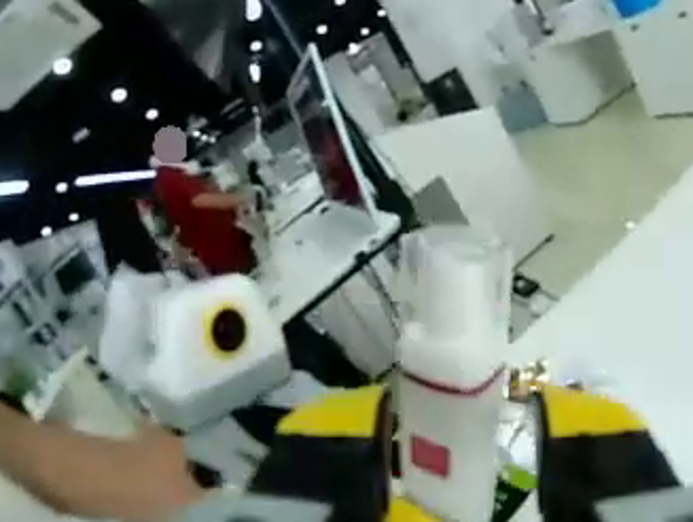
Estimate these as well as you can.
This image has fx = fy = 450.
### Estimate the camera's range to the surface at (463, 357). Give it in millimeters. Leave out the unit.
113

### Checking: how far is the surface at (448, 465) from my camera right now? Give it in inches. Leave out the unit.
5

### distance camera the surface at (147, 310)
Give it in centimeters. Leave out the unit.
21

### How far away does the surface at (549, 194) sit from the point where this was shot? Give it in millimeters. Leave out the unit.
2541

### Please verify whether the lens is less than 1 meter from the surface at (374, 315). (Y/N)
N

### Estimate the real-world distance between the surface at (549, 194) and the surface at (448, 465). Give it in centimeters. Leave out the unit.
275

